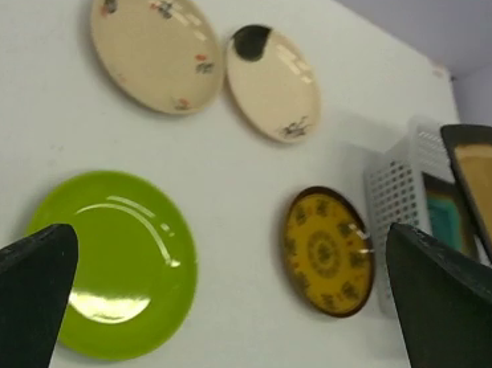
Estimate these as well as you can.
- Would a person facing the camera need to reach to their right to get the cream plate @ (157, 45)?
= yes
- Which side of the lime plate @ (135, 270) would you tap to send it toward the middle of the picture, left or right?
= left
